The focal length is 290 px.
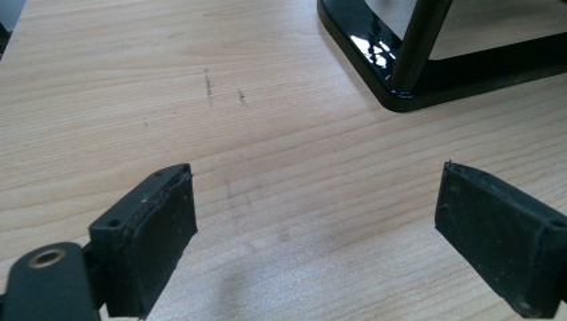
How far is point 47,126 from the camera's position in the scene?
7.18 inches

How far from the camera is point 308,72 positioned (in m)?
0.211

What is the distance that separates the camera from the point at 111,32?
245 millimetres

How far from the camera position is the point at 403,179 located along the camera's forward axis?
0.157m

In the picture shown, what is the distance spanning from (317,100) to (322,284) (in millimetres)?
115

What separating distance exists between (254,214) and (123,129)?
0.103m

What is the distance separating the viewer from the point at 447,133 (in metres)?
0.176

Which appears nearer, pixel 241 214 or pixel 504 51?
pixel 241 214

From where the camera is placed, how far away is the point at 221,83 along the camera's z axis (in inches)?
8.07

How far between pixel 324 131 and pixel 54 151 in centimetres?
16.1

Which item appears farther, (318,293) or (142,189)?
(318,293)

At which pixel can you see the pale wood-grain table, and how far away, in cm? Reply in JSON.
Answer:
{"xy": [100, 86], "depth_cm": 20.4}

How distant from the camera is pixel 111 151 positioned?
170mm

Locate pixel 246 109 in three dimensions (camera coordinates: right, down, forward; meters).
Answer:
(-0.024, -0.034, 0.190)

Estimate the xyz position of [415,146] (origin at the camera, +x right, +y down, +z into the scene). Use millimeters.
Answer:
(77, -8, 171)

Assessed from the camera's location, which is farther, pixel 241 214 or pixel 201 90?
pixel 201 90

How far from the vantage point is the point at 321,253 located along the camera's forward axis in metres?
0.134

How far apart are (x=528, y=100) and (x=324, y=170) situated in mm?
152
